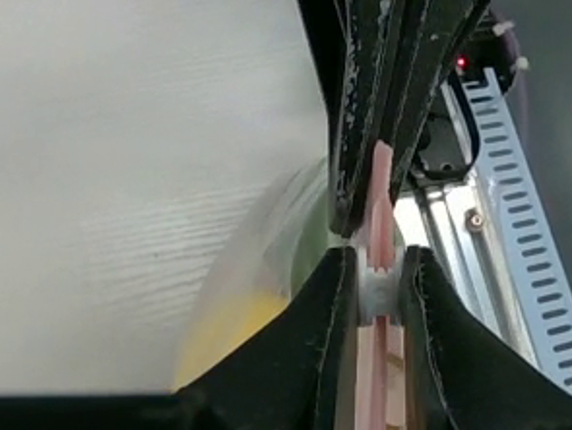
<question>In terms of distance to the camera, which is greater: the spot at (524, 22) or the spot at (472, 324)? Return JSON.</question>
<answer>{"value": "spot at (524, 22)"}</answer>
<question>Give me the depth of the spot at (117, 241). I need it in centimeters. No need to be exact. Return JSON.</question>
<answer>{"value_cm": 48}</answer>
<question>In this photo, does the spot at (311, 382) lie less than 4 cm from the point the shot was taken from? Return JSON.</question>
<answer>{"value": false}</answer>
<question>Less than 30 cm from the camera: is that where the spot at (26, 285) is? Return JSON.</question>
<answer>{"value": false}</answer>
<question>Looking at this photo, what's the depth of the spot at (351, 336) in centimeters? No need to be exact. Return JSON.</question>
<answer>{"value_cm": 13}</answer>
